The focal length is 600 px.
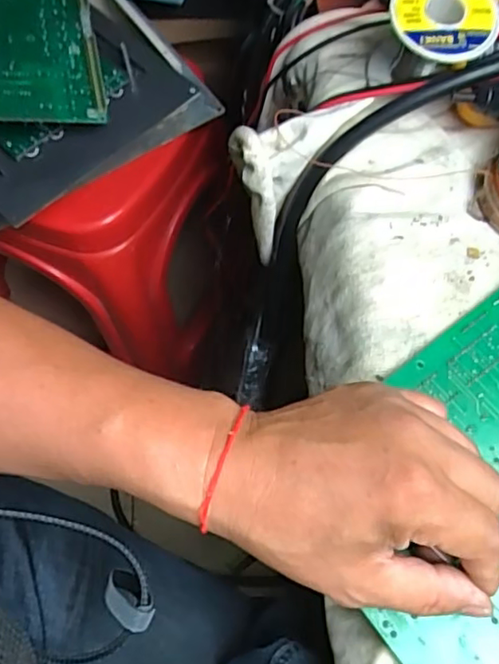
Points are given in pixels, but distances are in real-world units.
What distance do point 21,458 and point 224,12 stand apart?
0.683 meters

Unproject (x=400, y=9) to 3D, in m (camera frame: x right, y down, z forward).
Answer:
(0.091, -0.194, 0.355)

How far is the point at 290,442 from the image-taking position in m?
0.251

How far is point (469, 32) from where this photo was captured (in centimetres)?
35.1

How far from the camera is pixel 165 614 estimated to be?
0.413 meters

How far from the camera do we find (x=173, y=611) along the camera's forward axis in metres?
0.415

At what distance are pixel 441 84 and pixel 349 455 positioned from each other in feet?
0.813

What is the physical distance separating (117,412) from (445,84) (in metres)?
0.276

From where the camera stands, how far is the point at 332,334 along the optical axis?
380mm

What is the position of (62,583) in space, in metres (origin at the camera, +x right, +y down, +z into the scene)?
(-0.120, 0.162, 0.393)

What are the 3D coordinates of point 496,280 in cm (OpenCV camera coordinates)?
(14.5, -3.0, 35.3)

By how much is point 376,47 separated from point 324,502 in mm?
330

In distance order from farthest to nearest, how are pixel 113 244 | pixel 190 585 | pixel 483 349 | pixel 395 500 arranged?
pixel 113 244 → pixel 190 585 → pixel 483 349 → pixel 395 500

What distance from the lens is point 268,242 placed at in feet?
1.502

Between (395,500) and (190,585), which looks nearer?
(395,500)

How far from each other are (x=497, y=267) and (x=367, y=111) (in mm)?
132

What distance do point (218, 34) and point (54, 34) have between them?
0.924 feet

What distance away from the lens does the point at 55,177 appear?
54.2cm

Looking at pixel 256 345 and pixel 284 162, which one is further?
pixel 256 345

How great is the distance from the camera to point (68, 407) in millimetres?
262

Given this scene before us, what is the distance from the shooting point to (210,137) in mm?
690

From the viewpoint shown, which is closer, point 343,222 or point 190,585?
point 343,222

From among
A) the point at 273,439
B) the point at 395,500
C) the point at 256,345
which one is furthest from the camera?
the point at 256,345
